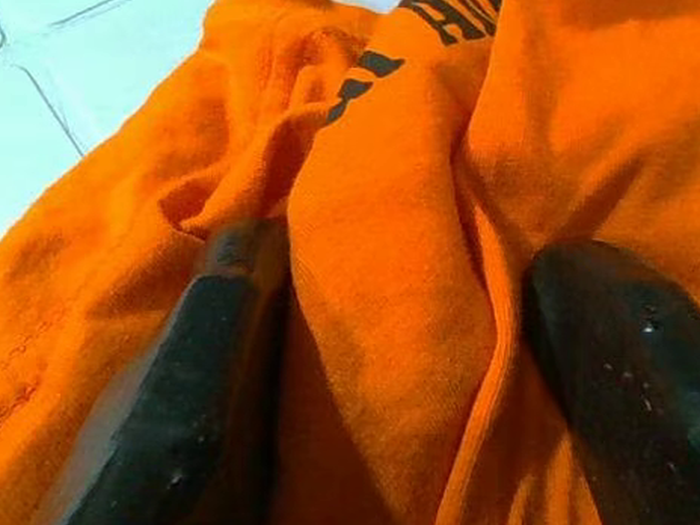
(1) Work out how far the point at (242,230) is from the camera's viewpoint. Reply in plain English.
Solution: Depth: 3.5 in.
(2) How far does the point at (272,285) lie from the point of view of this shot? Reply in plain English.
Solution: I'd estimate 3.1 in.
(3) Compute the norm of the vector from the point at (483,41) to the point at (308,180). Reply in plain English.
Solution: Estimated: 1.7 in.
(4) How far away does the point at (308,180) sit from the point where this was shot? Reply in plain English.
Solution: 3.6 in or so.
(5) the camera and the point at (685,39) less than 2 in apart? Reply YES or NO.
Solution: NO.
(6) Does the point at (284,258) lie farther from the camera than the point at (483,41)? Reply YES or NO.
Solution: NO.
